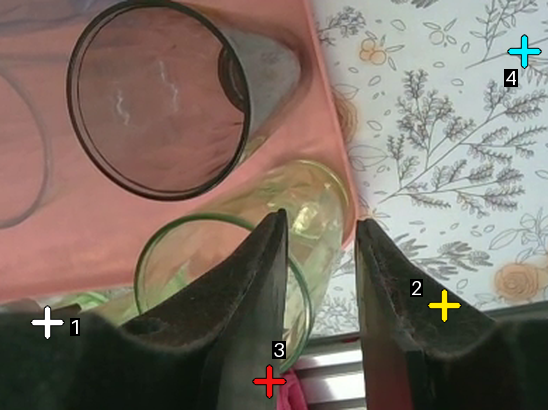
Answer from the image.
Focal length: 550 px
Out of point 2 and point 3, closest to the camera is point 2.
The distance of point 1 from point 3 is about 3.1 inches.
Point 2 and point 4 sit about 10.4 inches from each other.
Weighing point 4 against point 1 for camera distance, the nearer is point 1.
